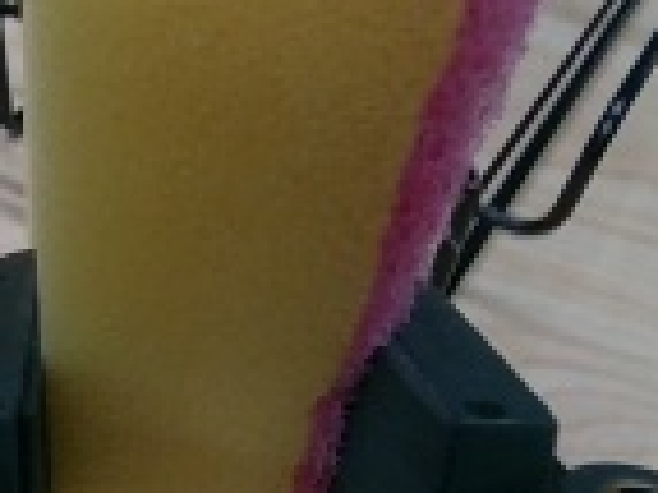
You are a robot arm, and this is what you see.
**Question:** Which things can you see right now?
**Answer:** I can see a yellow and magenta sponge-like object, dark blocky gripper parts, thin black rods or wires and a pale wood-grained surface.

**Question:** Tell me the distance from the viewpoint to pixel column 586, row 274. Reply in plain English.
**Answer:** 23.1 cm or so.

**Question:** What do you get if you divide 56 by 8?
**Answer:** Dividing 56 by 8 gives 7.

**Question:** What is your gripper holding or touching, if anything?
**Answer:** Apparently a yellow and magenta sponge

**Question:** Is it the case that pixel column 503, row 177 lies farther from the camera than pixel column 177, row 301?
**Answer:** Yes

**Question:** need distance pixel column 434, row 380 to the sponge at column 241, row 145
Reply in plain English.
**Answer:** I get 2.7 cm.

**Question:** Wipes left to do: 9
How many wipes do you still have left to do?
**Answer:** 9 wipes

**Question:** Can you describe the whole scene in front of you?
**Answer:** A yellow sponge-like object with a fuzzy magenta edge fills much of my view, with dark blocky parts on either side of it. Behind it are thin black rods or wires and a pale surface with a wood-like grain.

